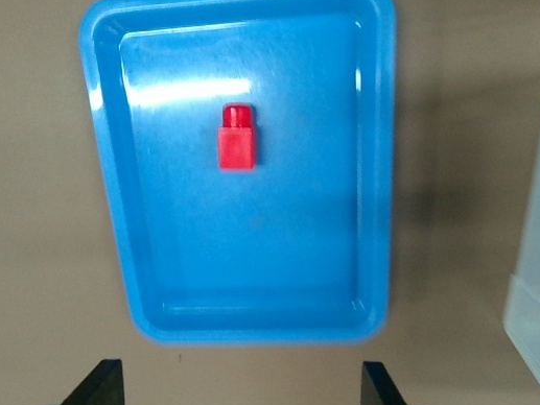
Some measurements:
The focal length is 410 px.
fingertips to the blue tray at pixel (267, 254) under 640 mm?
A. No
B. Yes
B
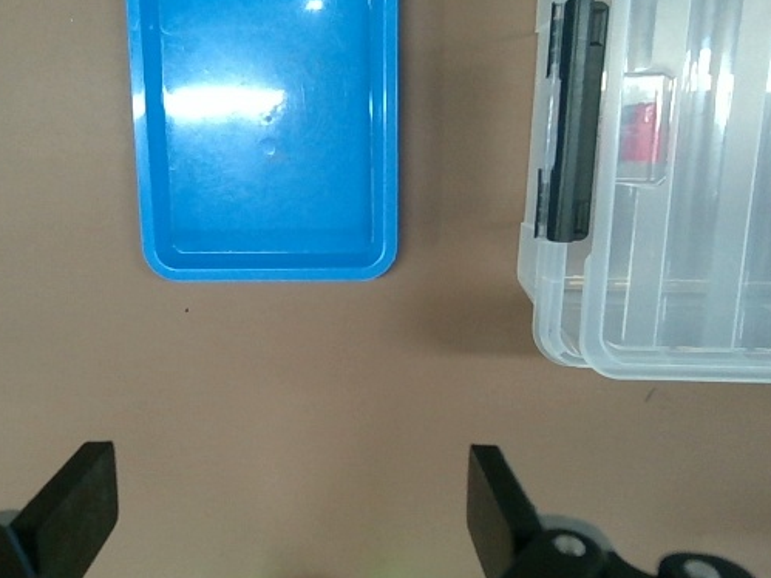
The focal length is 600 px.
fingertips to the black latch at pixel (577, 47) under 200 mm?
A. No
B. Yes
A
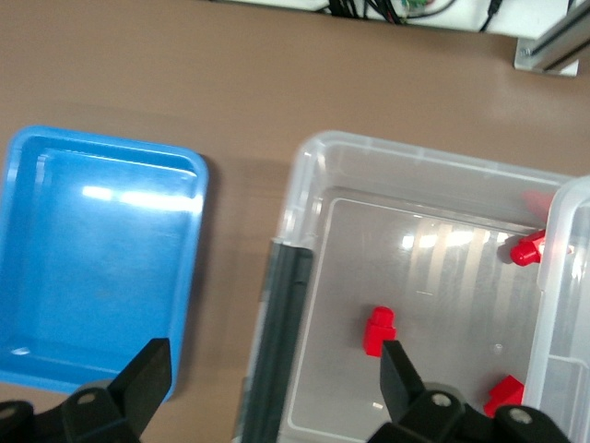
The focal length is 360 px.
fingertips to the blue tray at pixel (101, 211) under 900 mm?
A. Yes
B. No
A
